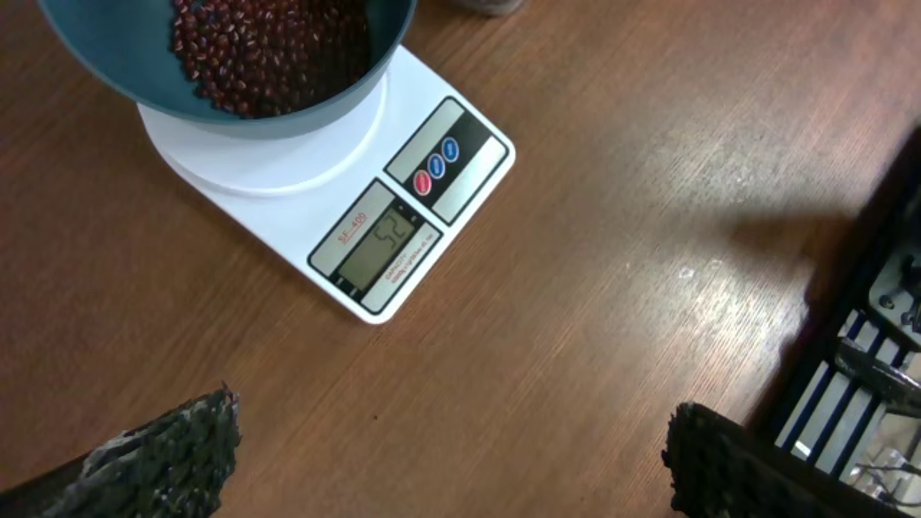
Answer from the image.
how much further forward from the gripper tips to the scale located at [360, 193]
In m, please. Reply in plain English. The scale located at [360, 193] lies ahead of the gripper tips, along the gripper axis, by 0.207 metres.
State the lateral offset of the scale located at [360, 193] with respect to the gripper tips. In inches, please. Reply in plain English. Lining my fingers up with the scale located at [360, 193] takes a sideways move of 2.4 inches to the left.
